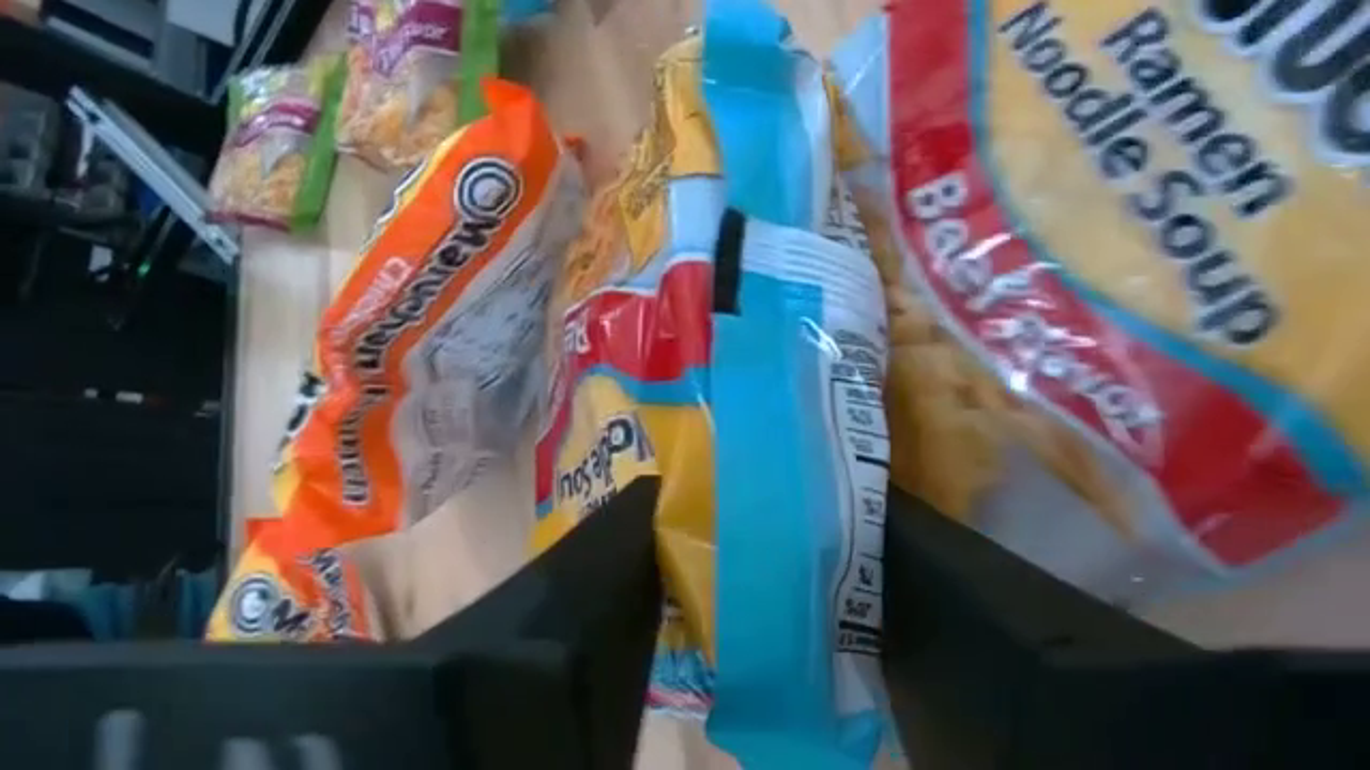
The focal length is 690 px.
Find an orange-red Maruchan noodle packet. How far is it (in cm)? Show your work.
Location: (416, 396)
Edges: (365, 537), (525, 90)
Span in pixels = √((525 - 365)² + (537 - 90)²) = 475 px
Physical span ≈ 12.4 cm
Distance = focal length · physical span / span in pixels = 690 · 12.4 / 475 = 18.0 cm
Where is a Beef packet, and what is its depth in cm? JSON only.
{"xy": [1105, 178], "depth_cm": 10.2}
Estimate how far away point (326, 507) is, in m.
0.173
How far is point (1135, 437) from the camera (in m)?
0.091
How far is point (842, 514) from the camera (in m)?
0.083
